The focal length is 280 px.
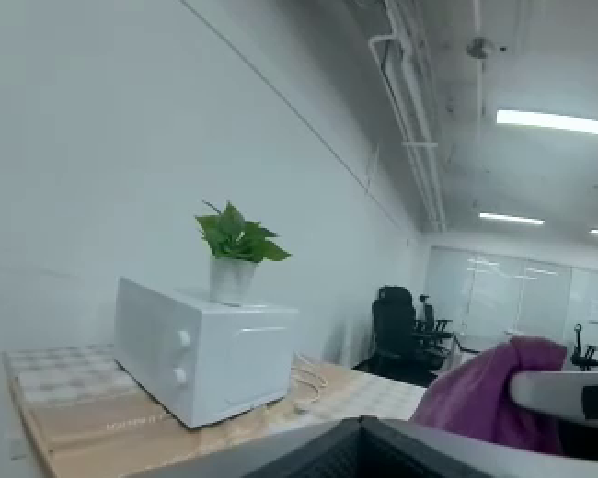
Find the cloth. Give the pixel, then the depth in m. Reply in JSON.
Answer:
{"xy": [488, 390], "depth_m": 0.131}

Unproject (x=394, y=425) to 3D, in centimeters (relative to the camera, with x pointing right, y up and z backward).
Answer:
(3.4, -6.9, -8.4)

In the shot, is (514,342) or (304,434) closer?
(304,434)

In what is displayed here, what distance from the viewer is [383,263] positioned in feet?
12.24

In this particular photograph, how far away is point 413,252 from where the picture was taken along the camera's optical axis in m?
5.16

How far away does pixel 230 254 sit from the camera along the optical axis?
0.58 m

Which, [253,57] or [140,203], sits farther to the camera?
[253,57]

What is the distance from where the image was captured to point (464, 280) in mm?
5014

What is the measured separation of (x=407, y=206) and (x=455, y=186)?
59.91 inches

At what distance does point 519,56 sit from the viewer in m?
2.12

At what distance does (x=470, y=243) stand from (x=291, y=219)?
4.85m

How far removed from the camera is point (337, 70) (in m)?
2.23

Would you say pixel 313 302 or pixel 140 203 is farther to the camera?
pixel 313 302

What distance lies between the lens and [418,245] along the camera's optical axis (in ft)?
18.03

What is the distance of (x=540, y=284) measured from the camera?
4174 millimetres

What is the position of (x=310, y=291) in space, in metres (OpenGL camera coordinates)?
(0.084, -0.422, -2.219)

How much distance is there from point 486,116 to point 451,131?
67.6 cm

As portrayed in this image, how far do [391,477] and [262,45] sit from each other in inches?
74.11
